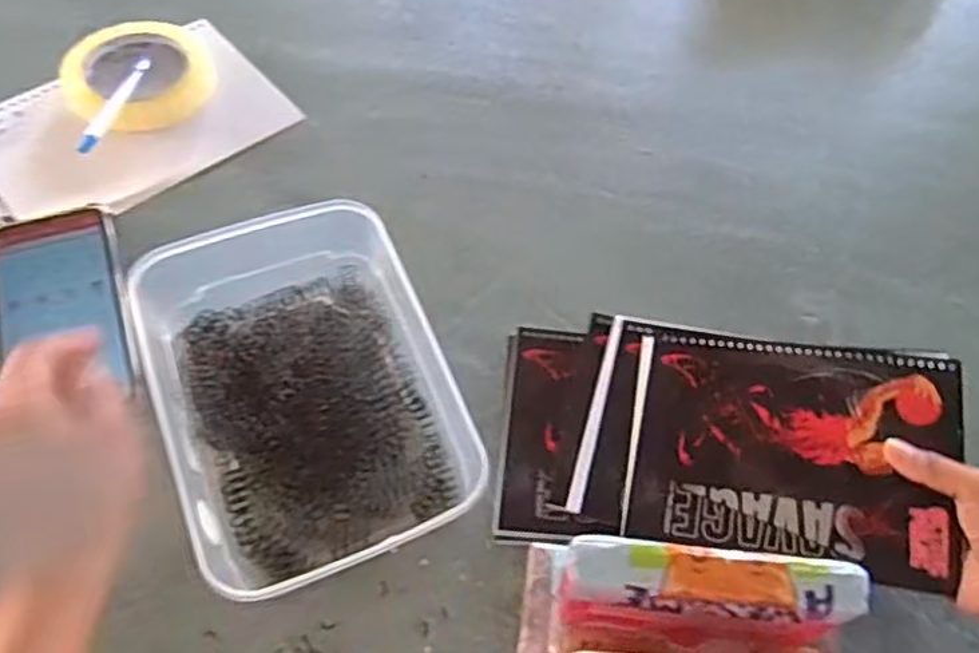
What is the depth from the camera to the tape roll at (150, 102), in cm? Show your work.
Opposite edges: (57, 76), (216, 76)
Real size across the view ~ 13.1 cm
Apparent size = 216 - 57 = 159 px
Focal length ~ 800 px
Depth = focal length * real size / apparent size = 800 * 13.1 / 159 = 65.9 cm
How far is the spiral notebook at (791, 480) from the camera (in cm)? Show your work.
Opposite edges: (632, 415), (965, 454)
Real size across the view ~ 21.1 cm
Apparent size = sqrt((965 - 632)**2 + (454 - 415)**2) = 335 px
Depth = focal length * real size / apparent size = 800 * 21.1 / 335 = 50.4 cm
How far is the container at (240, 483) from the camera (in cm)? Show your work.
Opposite edges: (247, 219), (351, 568)
Real size across the view ~ 22.6 cm
Apparent size = sqrt((351 - 247)**2 + (568 - 219)**2) = 364 px
Depth = focal length * real size / apparent size = 800 * 22.6 / 364 = 49.7 cm
